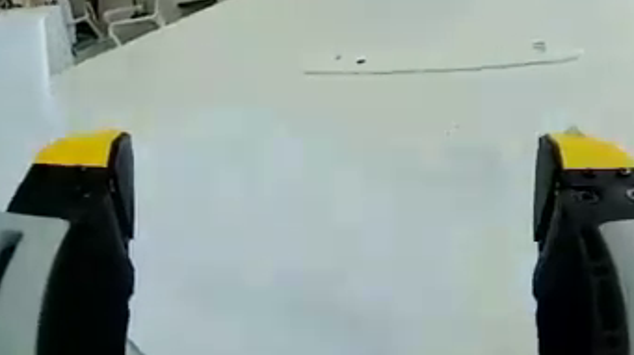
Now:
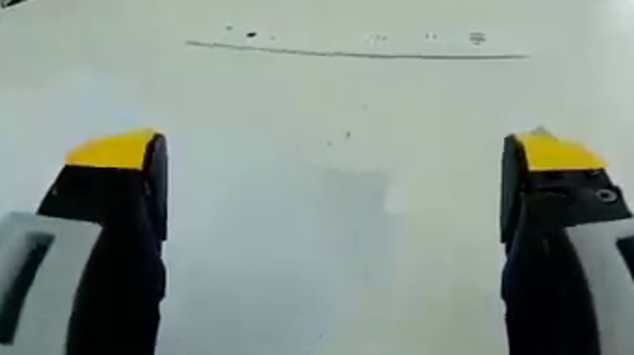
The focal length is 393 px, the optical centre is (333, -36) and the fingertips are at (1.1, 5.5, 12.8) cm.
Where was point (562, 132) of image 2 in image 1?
[593, 132]
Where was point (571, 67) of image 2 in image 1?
[617, 62]
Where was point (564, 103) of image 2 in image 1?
[614, 103]
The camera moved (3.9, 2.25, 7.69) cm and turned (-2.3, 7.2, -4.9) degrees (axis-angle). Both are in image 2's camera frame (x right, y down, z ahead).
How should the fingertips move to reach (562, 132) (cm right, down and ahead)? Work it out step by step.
Match in image 1: (593, 132)
Lens distortion: too large to triangulate
Depth by eye ≈ 16.6 cm
Right of the camera ≈ 12.0 cm
Down from the camera ≈ 8.8 cm
Offset = (right, down, depth) - fingertips = (12.0, 8.8, 16.6) - (1.1, 5.5, 12.8) = (10.9, 3.3, 3.8) cm
Between the fingers? no
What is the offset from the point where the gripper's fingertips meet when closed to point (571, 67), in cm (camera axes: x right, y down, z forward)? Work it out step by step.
Match in image 1: (617, 62)
Lens distortion: too large to triangulate
Depth by eye ≈ 23.2 cm
Right of the camera ≈ 16.7 cm
Down from the camera ≈ 7.3 cm
Offset = (right, down, depth) - fingertips = (16.7, 7.3, 23.2) - (1.1, 5.5, 12.8) = (15.6, 1.8, 10.4) cm
Between the fingers? no
